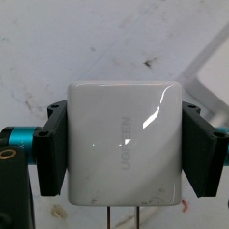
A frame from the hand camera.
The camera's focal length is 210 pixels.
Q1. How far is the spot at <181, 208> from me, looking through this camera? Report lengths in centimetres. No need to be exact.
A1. 19 cm

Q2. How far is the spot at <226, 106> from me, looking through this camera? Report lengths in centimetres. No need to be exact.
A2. 18 cm

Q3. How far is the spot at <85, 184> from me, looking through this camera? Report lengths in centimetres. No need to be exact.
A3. 9 cm

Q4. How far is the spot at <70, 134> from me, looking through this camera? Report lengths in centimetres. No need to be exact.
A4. 9 cm

